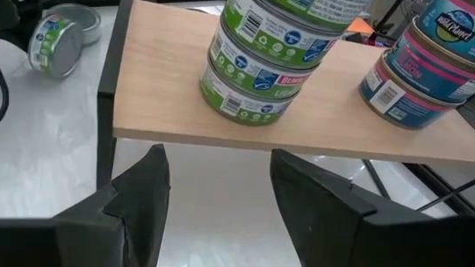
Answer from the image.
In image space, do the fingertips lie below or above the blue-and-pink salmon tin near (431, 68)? The fingertips appear below the blue-and-pink salmon tin near (431, 68) in the picture.
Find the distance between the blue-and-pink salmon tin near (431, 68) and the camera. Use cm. I'd say 24.7 centimetres.
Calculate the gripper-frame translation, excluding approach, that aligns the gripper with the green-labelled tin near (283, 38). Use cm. Approximately 4.3 centimetres right and 3.5 centimetres up.
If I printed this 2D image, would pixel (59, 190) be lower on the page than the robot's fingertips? Yes.
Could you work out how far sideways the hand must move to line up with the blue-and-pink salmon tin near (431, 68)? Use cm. Approximately 19.5 centimetres right.
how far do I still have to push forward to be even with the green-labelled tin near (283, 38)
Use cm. About 8.8 centimetres.
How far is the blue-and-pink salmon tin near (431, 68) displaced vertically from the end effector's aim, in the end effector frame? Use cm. About 0.3 centimetres up.
